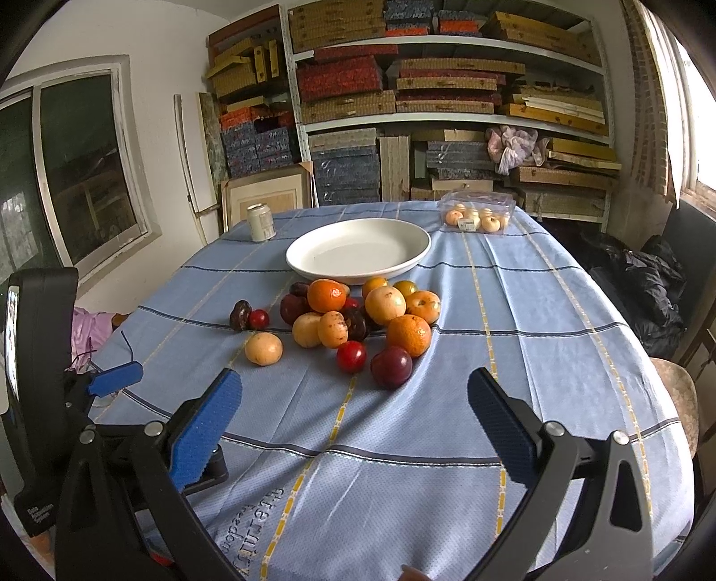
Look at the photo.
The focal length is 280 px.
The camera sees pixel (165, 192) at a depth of 1.222 metres.
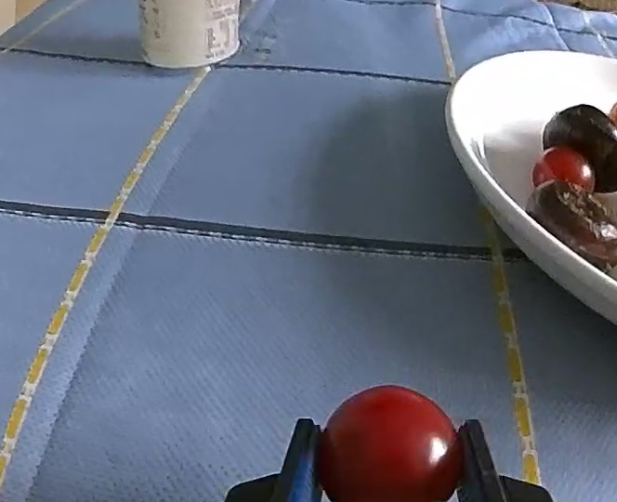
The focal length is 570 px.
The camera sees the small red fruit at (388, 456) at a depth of 0.102 metres.
